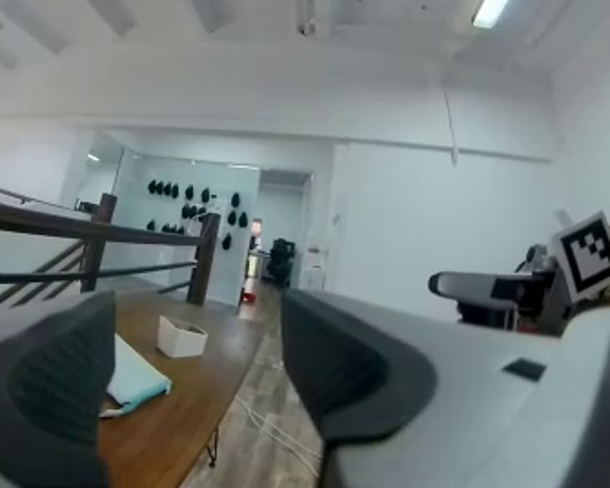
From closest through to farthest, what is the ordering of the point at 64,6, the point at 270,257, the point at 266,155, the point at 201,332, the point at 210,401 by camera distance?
1. the point at 210,401
2. the point at 201,332
3. the point at 64,6
4. the point at 266,155
5. the point at 270,257

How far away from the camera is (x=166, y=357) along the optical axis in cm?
67.8

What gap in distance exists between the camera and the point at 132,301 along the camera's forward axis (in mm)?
1002

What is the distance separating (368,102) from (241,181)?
8.529 ft

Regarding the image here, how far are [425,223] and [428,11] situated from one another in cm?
212.5

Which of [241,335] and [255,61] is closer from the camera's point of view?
[241,335]

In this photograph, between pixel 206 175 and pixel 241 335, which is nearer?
pixel 241 335

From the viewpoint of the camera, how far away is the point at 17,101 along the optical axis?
2392 millimetres

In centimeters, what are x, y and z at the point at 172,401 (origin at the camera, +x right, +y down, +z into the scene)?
(-23.6, 33.7, 51.0)

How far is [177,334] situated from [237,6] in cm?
336.9

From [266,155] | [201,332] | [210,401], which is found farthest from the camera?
[266,155]

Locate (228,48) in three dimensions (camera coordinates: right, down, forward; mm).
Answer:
(-757, -2274, 2587)

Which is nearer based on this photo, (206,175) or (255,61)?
(255,61)

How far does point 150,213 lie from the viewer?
14.537ft

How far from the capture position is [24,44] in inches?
76.66

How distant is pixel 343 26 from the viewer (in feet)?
7.944

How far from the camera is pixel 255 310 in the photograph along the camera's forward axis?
15.431 feet

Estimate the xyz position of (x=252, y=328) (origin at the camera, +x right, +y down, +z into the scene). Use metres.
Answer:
(-0.197, 0.347, 1.138)

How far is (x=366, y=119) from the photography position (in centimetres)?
260.7

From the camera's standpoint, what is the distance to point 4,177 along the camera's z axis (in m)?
2.555

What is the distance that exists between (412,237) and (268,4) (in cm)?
282.4

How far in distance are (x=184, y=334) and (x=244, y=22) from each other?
3.486m

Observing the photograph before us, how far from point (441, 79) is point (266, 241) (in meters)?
4.813
